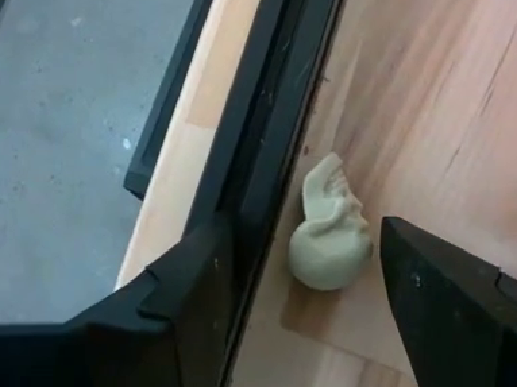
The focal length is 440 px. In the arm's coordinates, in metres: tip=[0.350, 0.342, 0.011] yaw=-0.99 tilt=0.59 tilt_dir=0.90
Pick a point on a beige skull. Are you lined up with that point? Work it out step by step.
Beige skull: pixel (328, 240)
Going straight down, the gripper lands at: (312, 235)
Error right in the picture ≈ 0.004 m
Error up in the picture ≈ -0.001 m
Picture right, in the arm's axes = (cos(yaw), sin(yaw)) = (cos(-0.99), sin(-0.99)) = (0.549, -0.836)
Picture up, in the arm's axes = (-sin(yaw), cos(yaw)) = (0.836, 0.549)
Move = error right × picture right + error up × picture up = 0.004 × (0.549, -0.836) + (-0.001) × (0.836, 0.549) = (0.001, -0.004) m
Target = tip + move = (0.350, 0.342) + (0.001, -0.004) = (0.351, 0.338) m
Distance to move = √(0.001² + (-0.004)²) = 0.004 m
Lined up (within 0.02 m)? 0.004 < 0.02, so yes
